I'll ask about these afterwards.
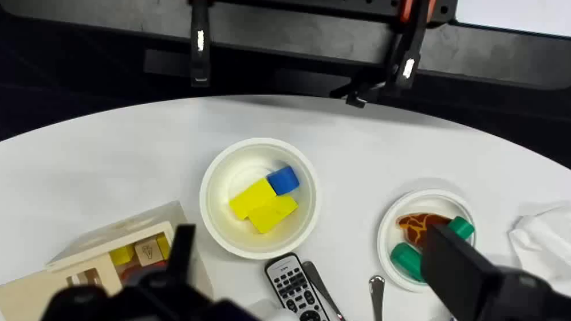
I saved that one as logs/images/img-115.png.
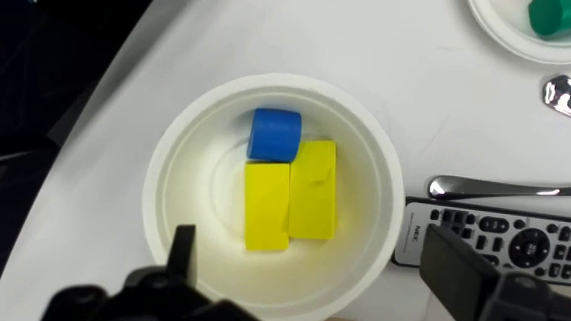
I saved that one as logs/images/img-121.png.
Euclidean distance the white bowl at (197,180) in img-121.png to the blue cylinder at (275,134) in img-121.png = 6.4 centimeters
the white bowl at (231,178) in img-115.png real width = 14.9 centimeters
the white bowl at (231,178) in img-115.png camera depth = 58.0 centimeters
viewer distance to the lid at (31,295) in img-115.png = 44.8 centimeters
